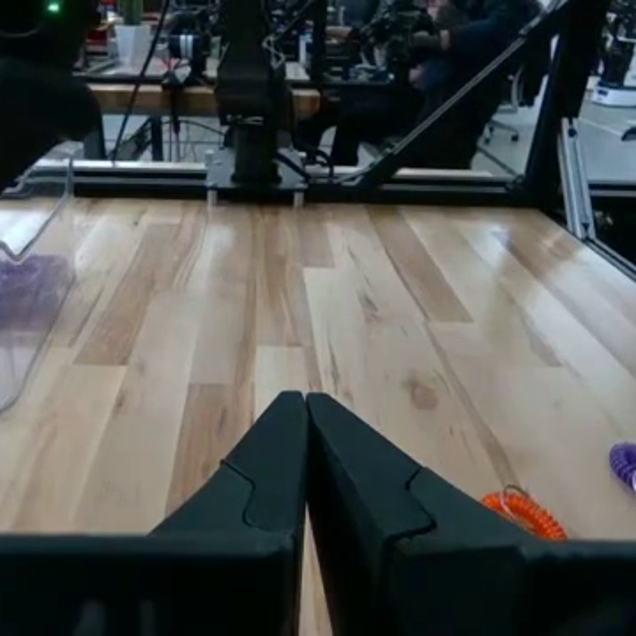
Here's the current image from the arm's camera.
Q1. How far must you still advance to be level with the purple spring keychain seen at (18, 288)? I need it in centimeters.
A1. approx. 26.9 centimeters

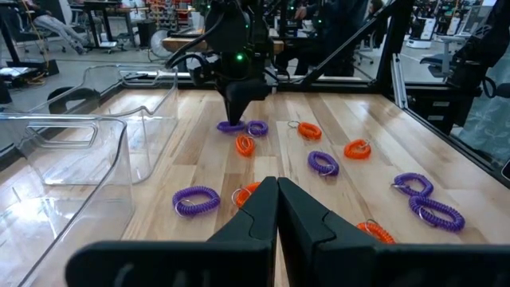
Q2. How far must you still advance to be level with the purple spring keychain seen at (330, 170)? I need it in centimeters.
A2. approx. 24.3 centimeters

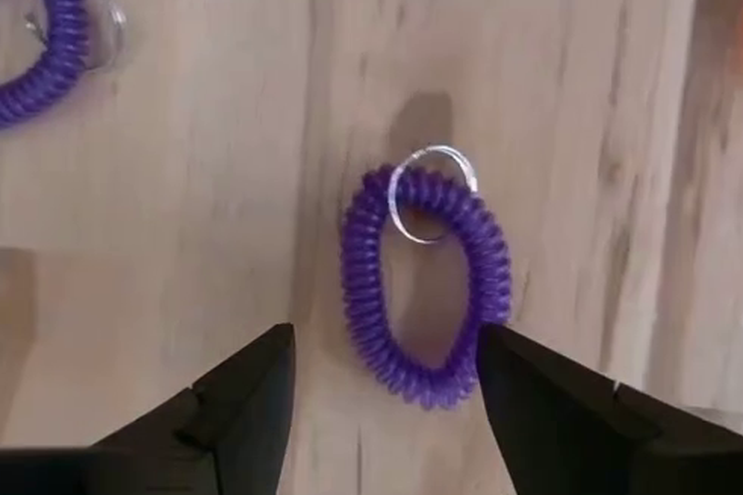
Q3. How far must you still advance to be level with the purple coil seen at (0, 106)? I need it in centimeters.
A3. approx. 3.7 centimeters

